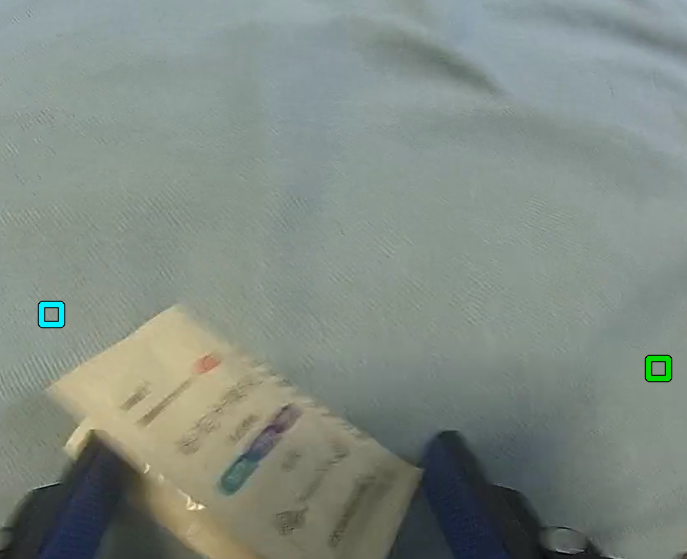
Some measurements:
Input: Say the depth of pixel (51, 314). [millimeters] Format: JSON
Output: {"value_mm": 122}
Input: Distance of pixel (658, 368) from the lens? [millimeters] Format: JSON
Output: {"value_mm": 131}
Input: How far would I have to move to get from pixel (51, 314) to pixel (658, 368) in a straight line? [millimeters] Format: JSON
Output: {"value_mm": 170}
